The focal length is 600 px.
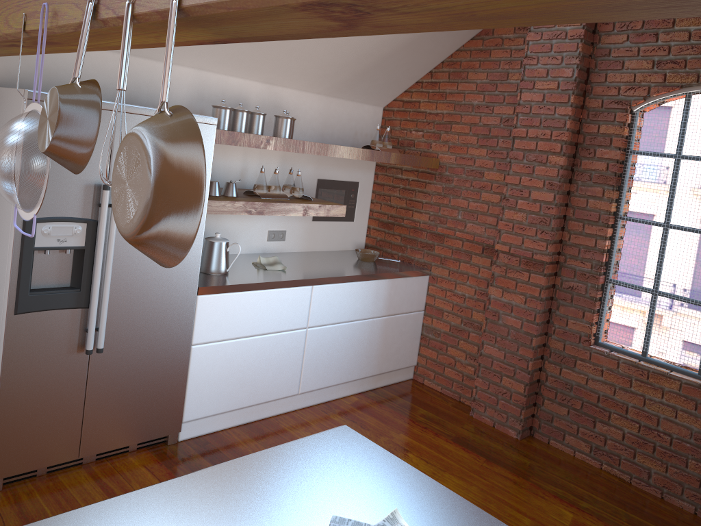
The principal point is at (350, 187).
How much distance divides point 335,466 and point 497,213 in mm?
2912

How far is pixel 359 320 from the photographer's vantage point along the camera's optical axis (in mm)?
4116

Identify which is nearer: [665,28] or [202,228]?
[202,228]

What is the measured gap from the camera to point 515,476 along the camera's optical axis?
3.39 metres

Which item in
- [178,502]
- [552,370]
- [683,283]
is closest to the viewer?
[178,502]

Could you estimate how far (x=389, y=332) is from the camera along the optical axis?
4.36 meters

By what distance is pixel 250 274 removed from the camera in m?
3.64

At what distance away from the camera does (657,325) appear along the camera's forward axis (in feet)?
21.6

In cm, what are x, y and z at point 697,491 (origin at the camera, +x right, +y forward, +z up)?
(187, 325, -164)

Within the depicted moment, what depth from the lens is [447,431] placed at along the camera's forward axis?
3.83m

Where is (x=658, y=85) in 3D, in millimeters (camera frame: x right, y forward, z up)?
(1784, 3485, 585)

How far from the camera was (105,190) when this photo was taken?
273cm

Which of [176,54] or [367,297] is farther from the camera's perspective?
[367,297]

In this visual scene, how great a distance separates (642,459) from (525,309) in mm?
1033

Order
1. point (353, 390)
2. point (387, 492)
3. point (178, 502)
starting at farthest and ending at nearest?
1. point (353, 390)
2. point (387, 492)
3. point (178, 502)

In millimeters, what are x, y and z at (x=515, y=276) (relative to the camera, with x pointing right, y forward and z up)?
(1076, 3919, -580)

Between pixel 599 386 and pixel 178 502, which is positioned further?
pixel 599 386

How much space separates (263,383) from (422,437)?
103cm

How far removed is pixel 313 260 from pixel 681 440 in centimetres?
248

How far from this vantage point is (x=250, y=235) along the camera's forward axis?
4272mm

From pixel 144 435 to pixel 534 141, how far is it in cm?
286

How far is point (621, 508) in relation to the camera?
3.20 meters

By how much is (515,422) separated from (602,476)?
1.86 feet
